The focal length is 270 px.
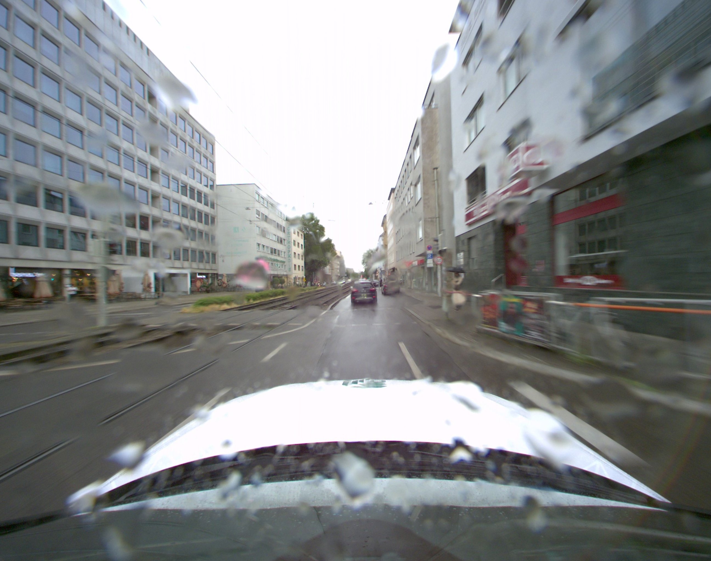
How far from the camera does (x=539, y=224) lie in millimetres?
8970

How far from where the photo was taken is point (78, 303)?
75.9 feet

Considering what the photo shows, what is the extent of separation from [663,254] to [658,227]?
0.54m

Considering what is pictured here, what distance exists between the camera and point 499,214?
1156 centimetres

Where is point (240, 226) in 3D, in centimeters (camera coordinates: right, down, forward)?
(-2207, -950, 4896)

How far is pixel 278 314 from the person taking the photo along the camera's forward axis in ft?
39.3

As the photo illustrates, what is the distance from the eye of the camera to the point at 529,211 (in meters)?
9.50

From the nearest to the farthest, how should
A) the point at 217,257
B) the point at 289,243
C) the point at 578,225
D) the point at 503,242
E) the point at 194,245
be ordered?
the point at 503,242, the point at 578,225, the point at 194,245, the point at 217,257, the point at 289,243

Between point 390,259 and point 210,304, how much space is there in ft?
155

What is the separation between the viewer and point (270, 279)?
151 feet

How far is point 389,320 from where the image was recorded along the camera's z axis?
953 centimetres

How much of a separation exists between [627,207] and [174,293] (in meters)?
41.0

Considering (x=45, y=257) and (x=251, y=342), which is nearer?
(x=251, y=342)

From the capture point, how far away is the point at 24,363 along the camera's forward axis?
202 inches

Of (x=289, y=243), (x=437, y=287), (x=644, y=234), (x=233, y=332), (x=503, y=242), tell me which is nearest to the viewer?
(x=644, y=234)

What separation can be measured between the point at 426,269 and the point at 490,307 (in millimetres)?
19506

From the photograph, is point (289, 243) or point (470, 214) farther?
point (289, 243)

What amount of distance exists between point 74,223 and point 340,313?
97.8ft

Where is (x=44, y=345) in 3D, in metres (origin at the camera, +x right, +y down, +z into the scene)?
(-8.07, 1.68, 6.78)

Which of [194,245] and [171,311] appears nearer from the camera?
[171,311]

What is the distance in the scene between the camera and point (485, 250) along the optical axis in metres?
13.2

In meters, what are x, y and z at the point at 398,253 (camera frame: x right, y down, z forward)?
(6.78, -4.49, 47.86)

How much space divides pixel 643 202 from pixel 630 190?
462 millimetres
